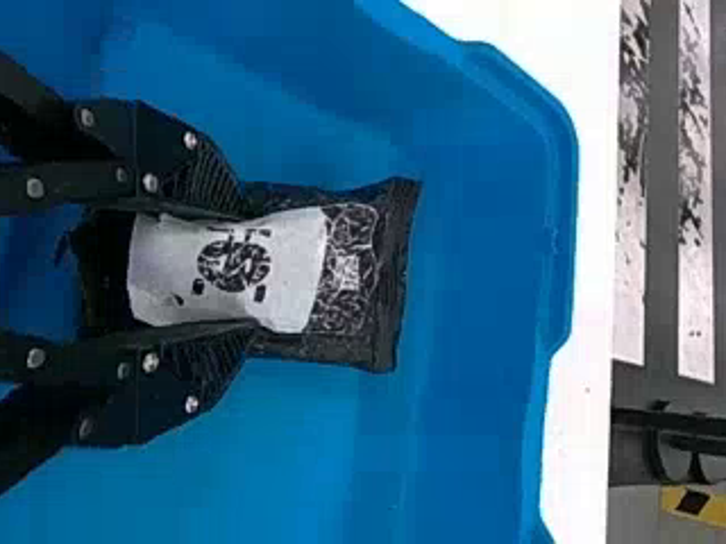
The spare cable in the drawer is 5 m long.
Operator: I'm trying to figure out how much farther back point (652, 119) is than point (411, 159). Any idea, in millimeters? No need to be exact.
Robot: 1892mm
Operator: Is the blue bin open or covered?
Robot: The blue bin is open.
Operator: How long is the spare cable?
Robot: The spare cable is 5 m long.
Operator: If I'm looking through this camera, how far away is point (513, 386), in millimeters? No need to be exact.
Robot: 221mm
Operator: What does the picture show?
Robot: A black two-fingered gripper is around a black and white packet inside a blue bin.
